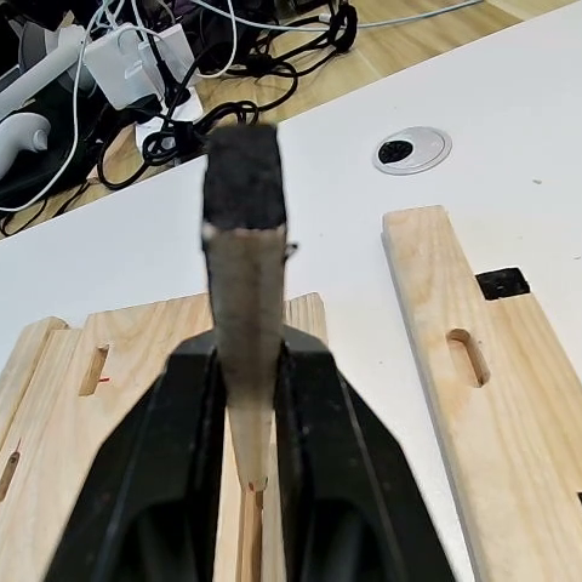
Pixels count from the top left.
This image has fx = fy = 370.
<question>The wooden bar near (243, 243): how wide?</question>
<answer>1.3 cm</answer>
